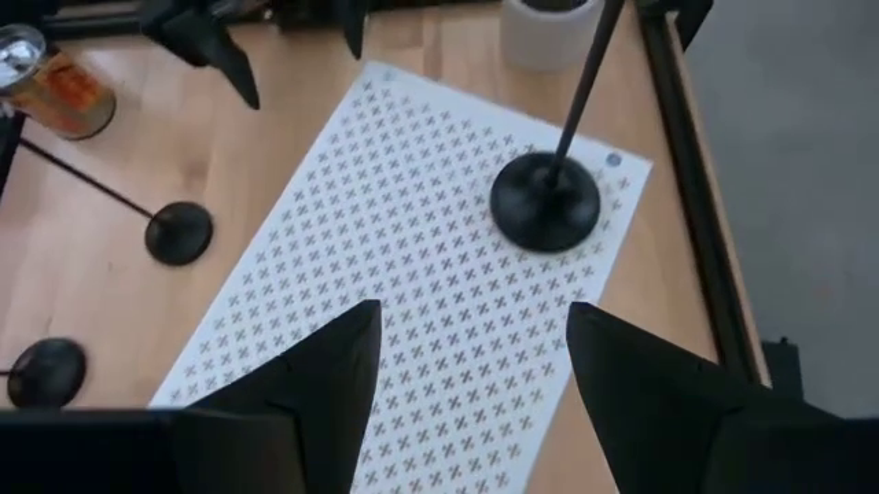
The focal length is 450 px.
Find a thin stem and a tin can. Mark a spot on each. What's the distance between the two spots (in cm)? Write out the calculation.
Thin stem: pixel (124, 199), depth: about 45.7 cm
Tin can: pixel (50, 89), depth: about 43.2 cm
Offset across the image: about 11.9 cm
Depth offset = 45.7 - 43.2 = 2.5 cm
Distance = sqrt(offset across the image^2 + depth offset^2) = sqrt(11.9^2 + 2.5^2) = 12.2 cm
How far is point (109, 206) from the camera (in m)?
0.467
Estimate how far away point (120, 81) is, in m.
0.518
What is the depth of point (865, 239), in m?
1.235
